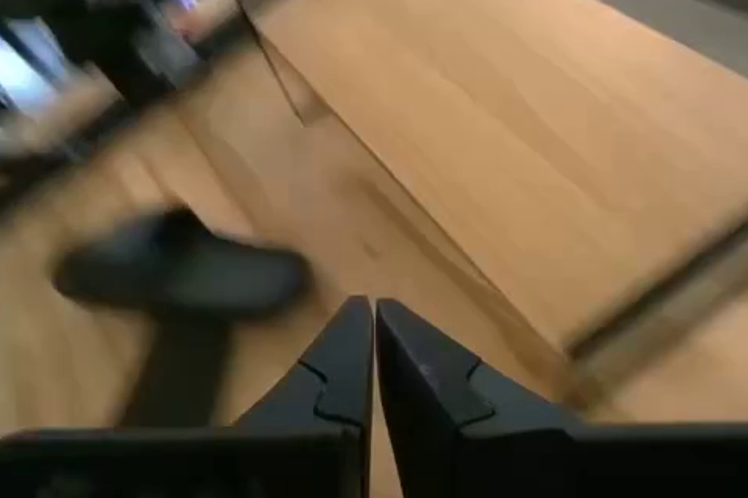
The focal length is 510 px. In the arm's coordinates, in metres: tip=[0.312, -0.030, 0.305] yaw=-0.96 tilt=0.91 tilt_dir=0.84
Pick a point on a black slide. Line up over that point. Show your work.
Black slide: pixel (184, 271)
Going straight down, the gripper lands at: (477, 463)
Error right in the picture ≈ -0.239 m
Error up in the picture ≈ 0.165 m
Picture right, in the arm's axes = (cos(yaw), sin(yaw)) = (cos(-0.96), sin(-0.96)) = (0.574, -0.819)
Picture up, in the arm's axes = (-sin(yaw), cos(yaw)) = (0.819, 0.574)
Move = error right × picture right + error up × picture up = -0.239 × (0.574, -0.819) + 0.165 × (0.819, 0.574) = (-0.002, 0.290) m
Target = tip + move = (0.312, -0.030) + (-0.002, 0.290) = (0.310, 0.260) m
Distance to move = √((-0.002)² + 0.290²) = 0.290 m
Lined up already (within 0.02 m)? 0.290 ≥ 0.02, so no
